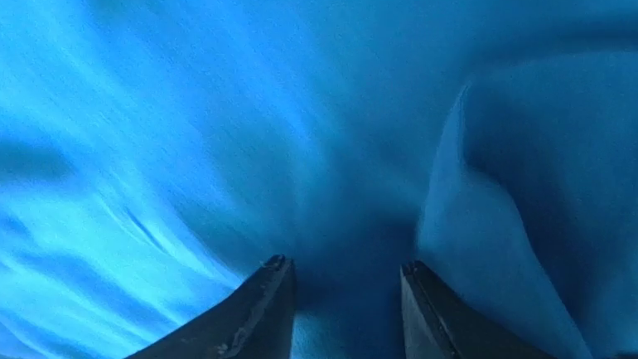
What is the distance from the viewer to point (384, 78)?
116mm

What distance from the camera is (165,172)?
16.8 centimetres

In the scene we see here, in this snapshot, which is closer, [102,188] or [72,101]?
[72,101]

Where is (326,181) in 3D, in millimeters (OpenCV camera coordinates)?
(2, 1, 147)

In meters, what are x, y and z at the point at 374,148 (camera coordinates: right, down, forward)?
(0.014, -0.007, 0.131)

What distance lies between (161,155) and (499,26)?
105 millimetres

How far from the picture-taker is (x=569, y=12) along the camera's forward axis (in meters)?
0.09

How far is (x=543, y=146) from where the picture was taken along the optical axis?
4.28 inches

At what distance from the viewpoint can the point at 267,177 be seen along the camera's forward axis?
15.3 cm

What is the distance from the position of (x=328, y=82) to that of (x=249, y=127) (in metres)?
0.03

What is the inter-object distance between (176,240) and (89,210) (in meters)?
0.04

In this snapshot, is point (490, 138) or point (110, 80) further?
point (110, 80)

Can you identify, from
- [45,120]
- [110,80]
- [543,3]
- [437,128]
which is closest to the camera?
[543,3]

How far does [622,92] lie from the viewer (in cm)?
9.5

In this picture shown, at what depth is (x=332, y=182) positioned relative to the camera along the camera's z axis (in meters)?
0.15

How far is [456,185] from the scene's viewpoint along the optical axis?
118mm

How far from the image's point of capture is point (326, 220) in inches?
6.23

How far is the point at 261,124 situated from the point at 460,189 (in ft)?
0.18

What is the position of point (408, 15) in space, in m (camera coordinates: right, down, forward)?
(0.017, -0.032, 0.104)

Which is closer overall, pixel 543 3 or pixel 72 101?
pixel 543 3

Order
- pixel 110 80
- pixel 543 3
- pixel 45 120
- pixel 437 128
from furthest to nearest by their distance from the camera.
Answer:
1. pixel 45 120
2. pixel 110 80
3. pixel 437 128
4. pixel 543 3

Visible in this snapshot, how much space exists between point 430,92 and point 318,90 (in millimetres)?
26
